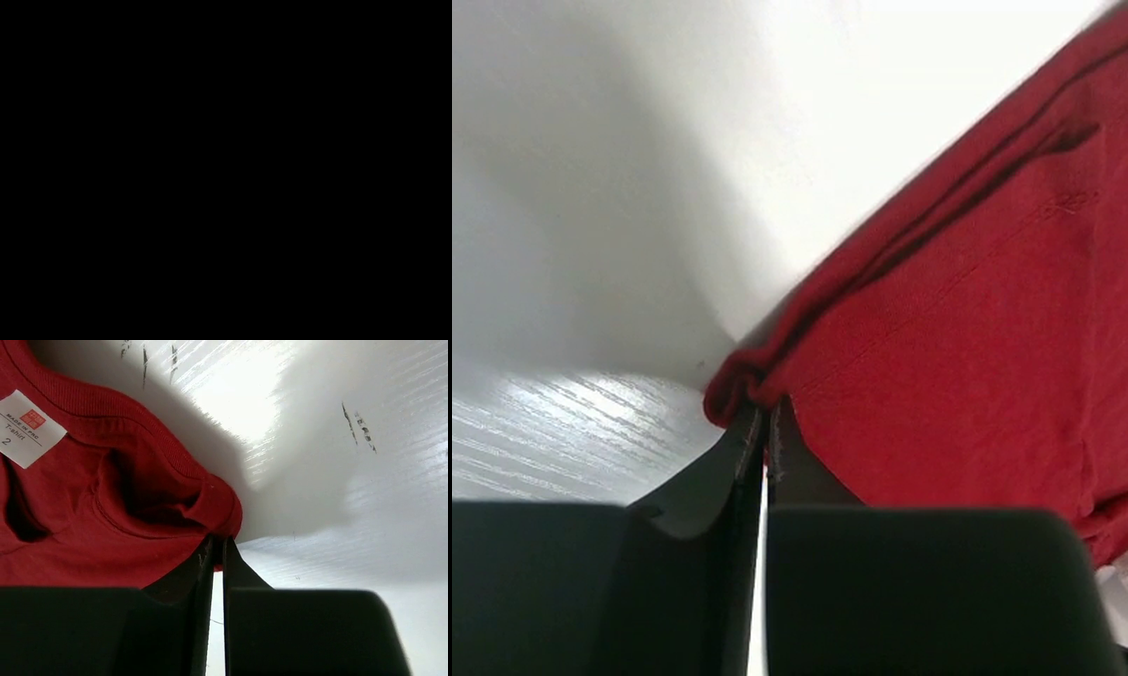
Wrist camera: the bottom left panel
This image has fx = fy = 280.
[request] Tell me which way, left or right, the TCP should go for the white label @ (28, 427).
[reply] left
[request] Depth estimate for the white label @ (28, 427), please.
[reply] ~133 mm
